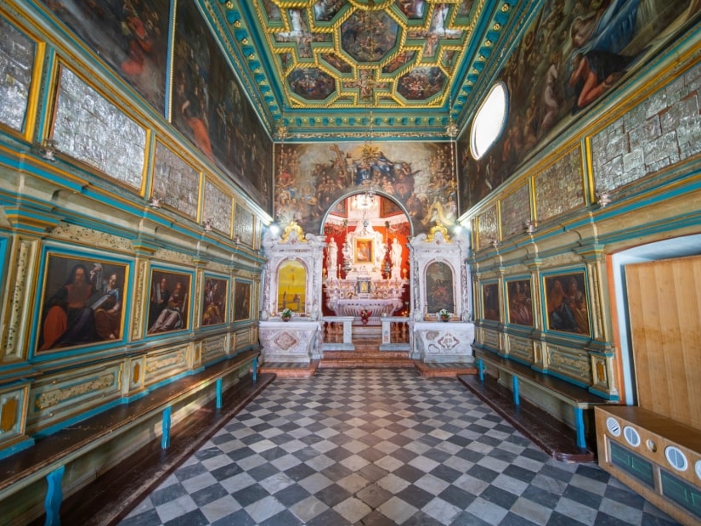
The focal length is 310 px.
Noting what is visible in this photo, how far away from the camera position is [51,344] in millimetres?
3293

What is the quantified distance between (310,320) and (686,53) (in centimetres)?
935

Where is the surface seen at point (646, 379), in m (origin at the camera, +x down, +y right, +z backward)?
(1.50, 3.83, -3.84)

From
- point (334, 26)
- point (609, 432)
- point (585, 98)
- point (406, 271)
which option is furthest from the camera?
point (406, 271)

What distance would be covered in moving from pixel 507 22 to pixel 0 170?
9.27 metres

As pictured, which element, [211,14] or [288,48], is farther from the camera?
[288,48]

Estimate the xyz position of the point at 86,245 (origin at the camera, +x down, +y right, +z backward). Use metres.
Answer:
(-0.21, -3.03, -3.64)

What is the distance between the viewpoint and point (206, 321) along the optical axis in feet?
21.3

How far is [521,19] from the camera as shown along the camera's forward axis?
648cm

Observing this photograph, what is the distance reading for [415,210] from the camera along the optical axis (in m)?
10.7

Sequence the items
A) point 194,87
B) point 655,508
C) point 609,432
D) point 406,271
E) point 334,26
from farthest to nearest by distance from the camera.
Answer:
point 406,271, point 334,26, point 194,87, point 609,432, point 655,508

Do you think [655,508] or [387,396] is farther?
[387,396]

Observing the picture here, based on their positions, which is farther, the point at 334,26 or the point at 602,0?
the point at 334,26

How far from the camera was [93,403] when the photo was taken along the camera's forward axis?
3705 mm

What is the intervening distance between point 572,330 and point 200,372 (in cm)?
655

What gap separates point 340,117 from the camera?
1080 centimetres

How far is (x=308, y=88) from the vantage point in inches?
394

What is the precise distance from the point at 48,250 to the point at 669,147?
6671 mm

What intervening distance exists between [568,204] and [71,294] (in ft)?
23.0

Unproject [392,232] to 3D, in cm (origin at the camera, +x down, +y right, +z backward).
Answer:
(-180, 252, -1766)

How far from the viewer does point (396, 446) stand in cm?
438

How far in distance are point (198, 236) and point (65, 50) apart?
3.08 metres

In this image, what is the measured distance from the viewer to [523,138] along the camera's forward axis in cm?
635
